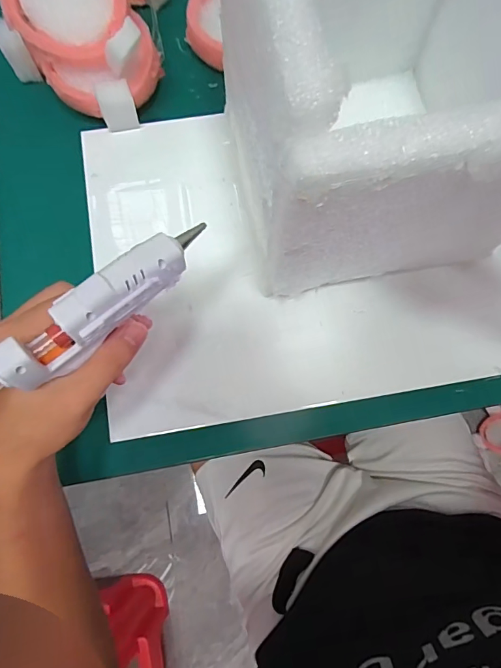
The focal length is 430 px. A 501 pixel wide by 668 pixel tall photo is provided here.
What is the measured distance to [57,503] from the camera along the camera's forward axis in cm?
30.6

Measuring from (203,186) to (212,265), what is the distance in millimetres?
82

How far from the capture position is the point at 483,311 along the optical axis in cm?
39.8

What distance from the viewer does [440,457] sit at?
50.1cm

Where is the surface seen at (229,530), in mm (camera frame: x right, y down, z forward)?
(-24, 231, 505)

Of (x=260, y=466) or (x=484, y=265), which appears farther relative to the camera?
(x=260, y=466)

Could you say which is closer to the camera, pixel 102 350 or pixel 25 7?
pixel 102 350

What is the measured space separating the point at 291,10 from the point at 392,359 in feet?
0.931

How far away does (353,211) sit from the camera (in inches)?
8.85

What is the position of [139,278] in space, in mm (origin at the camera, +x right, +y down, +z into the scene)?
(-62, -31, 248)

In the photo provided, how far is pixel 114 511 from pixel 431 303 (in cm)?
104.6

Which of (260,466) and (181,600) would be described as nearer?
(260,466)

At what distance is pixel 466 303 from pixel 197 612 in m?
1.021

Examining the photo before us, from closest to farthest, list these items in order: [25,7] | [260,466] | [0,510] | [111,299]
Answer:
[111,299] → [0,510] → [25,7] → [260,466]

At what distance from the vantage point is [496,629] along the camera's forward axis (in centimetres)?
25.8

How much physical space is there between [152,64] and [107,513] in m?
1.062

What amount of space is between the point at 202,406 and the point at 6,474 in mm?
152

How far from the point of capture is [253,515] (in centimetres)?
49.6

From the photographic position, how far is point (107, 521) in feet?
3.754

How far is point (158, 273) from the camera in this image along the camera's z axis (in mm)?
255

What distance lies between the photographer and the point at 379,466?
528 mm

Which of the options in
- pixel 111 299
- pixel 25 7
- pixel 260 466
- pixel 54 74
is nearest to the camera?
pixel 111 299

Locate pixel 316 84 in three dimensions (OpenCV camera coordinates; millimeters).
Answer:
(27, -100, 175)
